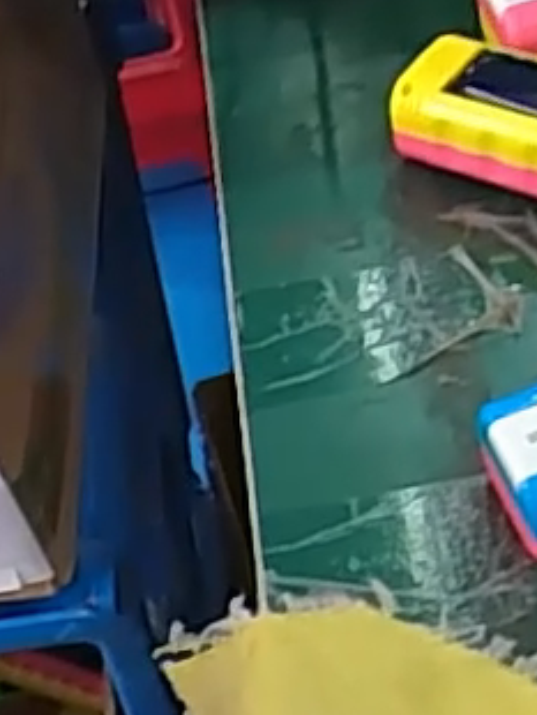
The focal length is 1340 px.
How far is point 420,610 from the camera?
0.348 metres

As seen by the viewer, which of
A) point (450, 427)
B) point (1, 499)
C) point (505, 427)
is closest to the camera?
point (505, 427)

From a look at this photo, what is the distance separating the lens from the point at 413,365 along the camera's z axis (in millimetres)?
406

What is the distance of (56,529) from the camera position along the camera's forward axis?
22.02 inches

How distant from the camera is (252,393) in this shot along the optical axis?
0.408 meters

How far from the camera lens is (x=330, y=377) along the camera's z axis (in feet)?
1.333

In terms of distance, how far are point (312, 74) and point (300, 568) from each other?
0.219 m

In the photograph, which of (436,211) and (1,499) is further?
(1,499)

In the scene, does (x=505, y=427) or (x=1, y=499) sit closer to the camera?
(x=505, y=427)

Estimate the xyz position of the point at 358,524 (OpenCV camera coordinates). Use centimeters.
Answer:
(2.5, 4.6, 36.9)

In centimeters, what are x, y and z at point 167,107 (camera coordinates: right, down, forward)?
(-10.4, -25.7, 141.0)

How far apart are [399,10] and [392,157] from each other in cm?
8.6

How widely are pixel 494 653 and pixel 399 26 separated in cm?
27.4

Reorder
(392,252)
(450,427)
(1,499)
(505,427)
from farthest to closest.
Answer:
(1,499)
(392,252)
(450,427)
(505,427)

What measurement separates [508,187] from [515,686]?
0.178 metres

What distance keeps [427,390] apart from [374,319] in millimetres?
34

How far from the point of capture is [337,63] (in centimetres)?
51.0

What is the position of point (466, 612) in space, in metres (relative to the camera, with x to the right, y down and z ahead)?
(0.052, 0.067, 0.345)

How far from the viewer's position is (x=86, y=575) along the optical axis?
601 mm

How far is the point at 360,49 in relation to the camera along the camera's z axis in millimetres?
513

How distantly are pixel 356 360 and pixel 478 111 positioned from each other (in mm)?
92

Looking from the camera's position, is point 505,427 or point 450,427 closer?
point 505,427

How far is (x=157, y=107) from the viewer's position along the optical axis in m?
1.410
